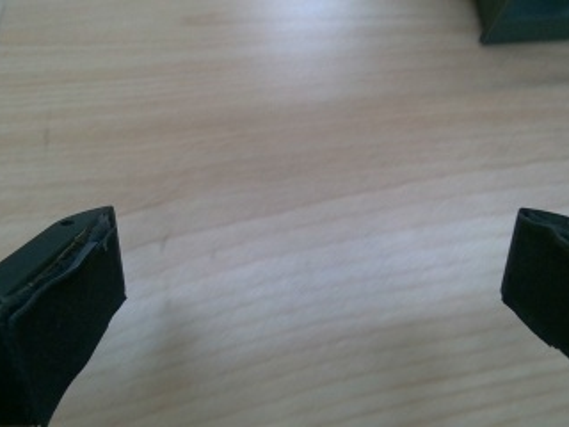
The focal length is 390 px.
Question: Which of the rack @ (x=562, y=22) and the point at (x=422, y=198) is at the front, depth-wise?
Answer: The point at (x=422, y=198)

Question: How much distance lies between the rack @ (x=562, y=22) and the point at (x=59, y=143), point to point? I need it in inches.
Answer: 8.4 in

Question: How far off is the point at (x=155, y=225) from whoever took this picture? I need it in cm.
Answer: 13.0 cm

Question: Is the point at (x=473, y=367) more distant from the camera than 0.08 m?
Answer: Yep

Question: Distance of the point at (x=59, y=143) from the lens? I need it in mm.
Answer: 144 mm

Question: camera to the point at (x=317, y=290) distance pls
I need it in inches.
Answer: 4.8 in

